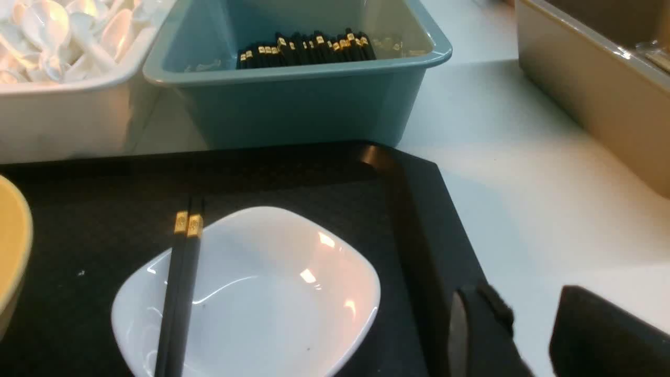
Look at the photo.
What's the z-distance of the dish located at (272, 298) from the camera, in cm? A rough figure will do.
28 cm
How far is pixel (427, 170) from where the picture was taken, in cm? A rough figure will do.
34 cm
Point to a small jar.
No small jar in view
i need the depth for the tan bin
Use cm. A rough figure will do.
38 cm
Pixel (64, 23) is it farther from camera than pixel (30, 339)? Write 1 for yes and 0 for no.
1
